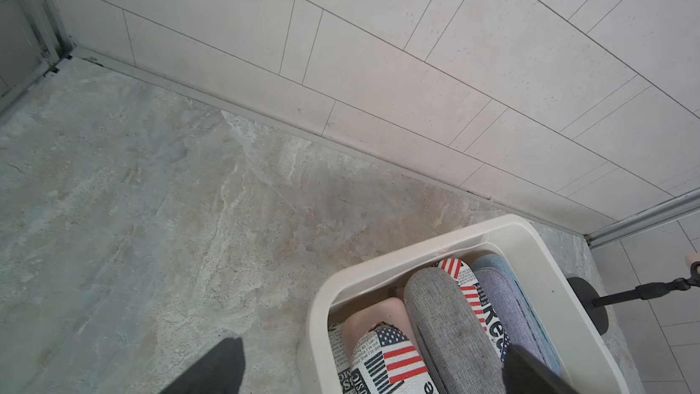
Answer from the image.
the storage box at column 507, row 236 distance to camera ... 37.4cm
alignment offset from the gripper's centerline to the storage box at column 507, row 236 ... Right by 17.3cm, down by 13.6cm
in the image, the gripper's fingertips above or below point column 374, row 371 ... Above
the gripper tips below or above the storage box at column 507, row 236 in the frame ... Below
